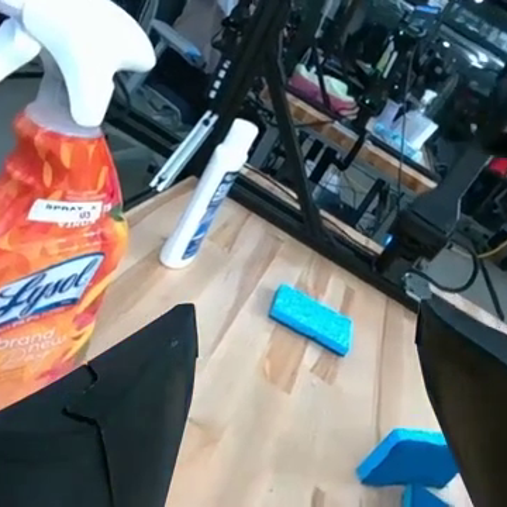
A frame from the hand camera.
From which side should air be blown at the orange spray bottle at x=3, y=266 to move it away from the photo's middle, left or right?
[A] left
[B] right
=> B
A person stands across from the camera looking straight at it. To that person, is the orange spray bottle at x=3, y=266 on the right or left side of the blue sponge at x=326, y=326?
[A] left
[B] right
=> B
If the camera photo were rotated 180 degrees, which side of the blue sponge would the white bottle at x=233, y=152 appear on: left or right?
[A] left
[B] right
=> B
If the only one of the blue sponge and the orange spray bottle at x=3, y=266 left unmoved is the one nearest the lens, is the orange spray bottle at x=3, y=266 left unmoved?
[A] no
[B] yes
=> B
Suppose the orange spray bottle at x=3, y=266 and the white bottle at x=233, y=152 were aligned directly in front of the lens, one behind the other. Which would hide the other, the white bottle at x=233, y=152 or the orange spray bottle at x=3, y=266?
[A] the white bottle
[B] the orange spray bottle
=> B
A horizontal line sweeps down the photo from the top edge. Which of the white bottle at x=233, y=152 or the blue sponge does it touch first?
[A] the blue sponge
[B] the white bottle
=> B
